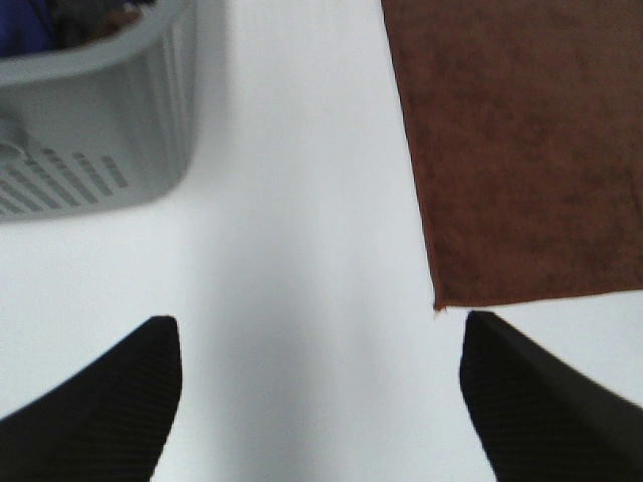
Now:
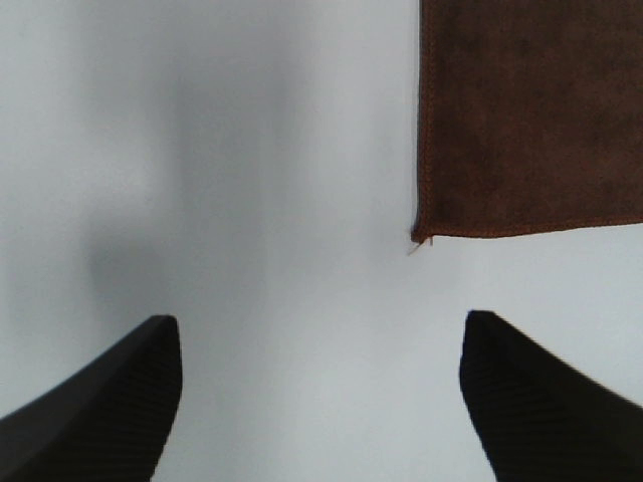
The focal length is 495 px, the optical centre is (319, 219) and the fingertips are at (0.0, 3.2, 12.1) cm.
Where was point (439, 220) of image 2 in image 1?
[447, 297]
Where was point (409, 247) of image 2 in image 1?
[433, 315]
